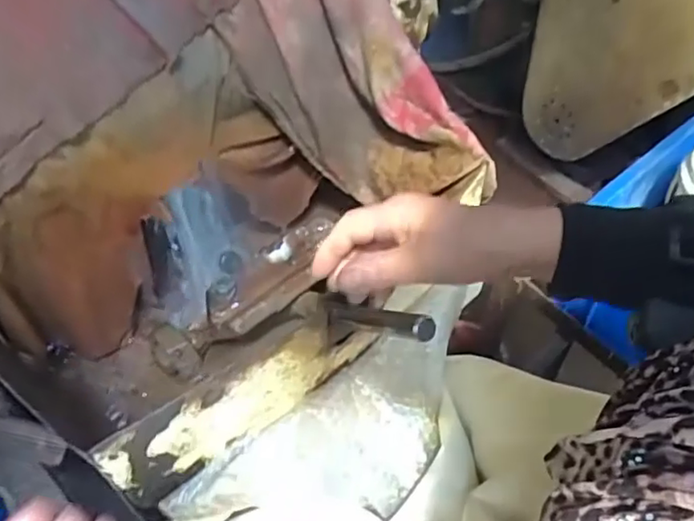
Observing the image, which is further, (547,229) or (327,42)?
(327,42)

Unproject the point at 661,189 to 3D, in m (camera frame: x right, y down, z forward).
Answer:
(0.443, -0.099, 0.831)

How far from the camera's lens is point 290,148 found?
71.4 cm

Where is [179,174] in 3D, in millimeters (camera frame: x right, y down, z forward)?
(-168, -87, 638)

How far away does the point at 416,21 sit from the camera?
0.896 meters

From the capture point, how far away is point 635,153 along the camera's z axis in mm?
1665

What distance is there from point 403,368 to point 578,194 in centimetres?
153.9

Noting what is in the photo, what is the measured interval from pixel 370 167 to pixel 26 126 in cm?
35.7

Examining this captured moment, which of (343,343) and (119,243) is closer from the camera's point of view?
(343,343)

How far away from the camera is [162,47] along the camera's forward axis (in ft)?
1.833

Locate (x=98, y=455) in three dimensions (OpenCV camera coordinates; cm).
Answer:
(-17.4, 13.8, 44.8)

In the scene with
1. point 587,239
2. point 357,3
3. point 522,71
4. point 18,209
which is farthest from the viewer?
point 522,71

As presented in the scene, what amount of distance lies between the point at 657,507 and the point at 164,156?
53.4 cm

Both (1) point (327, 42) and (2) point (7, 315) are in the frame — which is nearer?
(2) point (7, 315)

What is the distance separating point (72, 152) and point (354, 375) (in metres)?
0.320

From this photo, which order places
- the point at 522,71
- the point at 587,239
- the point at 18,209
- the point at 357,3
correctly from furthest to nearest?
the point at 522,71 > the point at 357,3 > the point at 18,209 > the point at 587,239

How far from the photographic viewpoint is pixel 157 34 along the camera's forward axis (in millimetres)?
555

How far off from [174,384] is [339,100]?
36.8cm

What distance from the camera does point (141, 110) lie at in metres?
0.576

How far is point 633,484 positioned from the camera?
21.4cm

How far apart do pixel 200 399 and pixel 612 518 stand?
33.6cm

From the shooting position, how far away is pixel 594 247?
36.5cm

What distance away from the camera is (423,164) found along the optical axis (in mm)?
692
